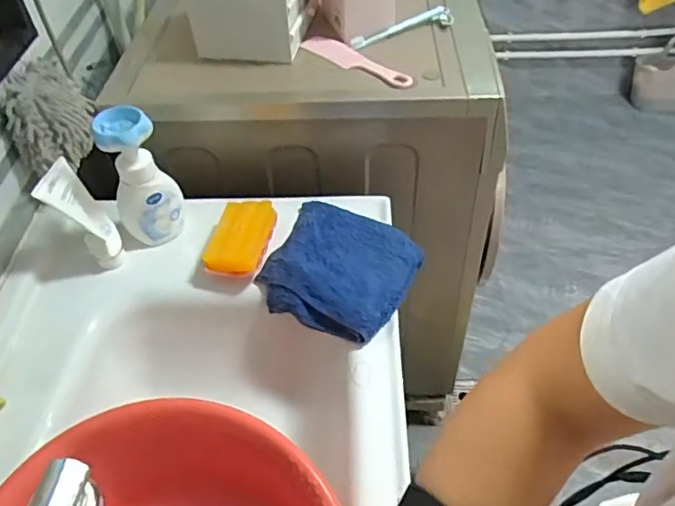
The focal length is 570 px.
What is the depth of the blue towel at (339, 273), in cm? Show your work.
Endpoints: (270, 253), (400, 305)
Real size ≈ 18.5 cm
Apparent size = sqrt((400 - 270)^2 + (305 - 253)^2) = 140 px
Distance from the camera = focal length * real size / apparent size = 570 * 18.5 / 140 = 75.3 cm
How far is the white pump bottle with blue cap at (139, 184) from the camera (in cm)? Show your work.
Endpoints: (117, 105), (164, 243)
Real size ≈ 19.5 cm
Apparent size = sqrt((164 - 117)^2 + (243 - 105)^2) = 146 px
Distance from the camera = focal length * real size / apparent size = 570 * 19.5 / 146 = 76.1 cm
